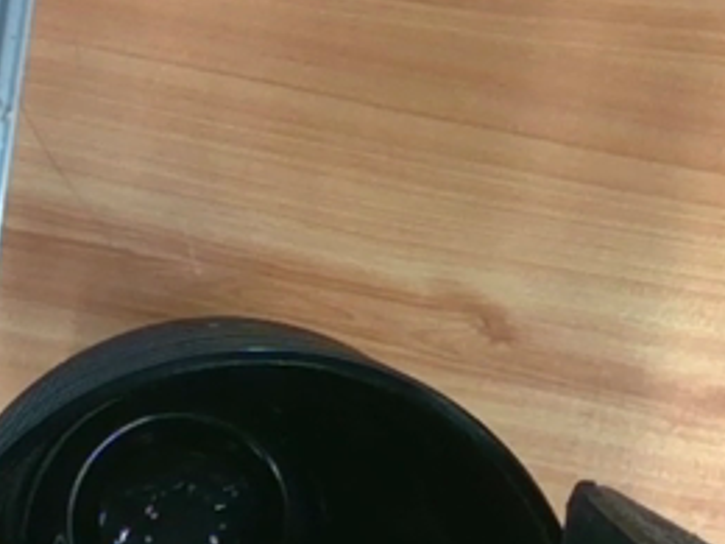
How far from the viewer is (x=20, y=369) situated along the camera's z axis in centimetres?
27.0

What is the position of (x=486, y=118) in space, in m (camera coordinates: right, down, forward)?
(0.027, -0.033, 0.276)

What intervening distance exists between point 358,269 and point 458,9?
0.061 meters

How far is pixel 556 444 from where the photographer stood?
28.0 cm

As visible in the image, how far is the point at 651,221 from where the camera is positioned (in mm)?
280

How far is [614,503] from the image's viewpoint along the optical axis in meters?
0.137

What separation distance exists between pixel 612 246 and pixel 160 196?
102 millimetres

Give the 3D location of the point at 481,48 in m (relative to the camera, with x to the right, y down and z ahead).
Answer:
(0.025, -0.049, 0.276)

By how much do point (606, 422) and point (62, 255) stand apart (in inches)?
5.11

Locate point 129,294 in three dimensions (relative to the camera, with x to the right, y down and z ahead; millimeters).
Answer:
(-54, 5, 272)

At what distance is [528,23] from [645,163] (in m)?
0.040

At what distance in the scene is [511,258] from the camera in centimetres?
27.8

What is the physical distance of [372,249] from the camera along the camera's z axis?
0.903 ft

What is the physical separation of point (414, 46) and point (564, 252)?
0.057m

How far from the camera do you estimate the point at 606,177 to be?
10.97 inches

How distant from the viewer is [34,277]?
27.0 cm

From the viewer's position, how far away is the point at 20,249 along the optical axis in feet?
0.883
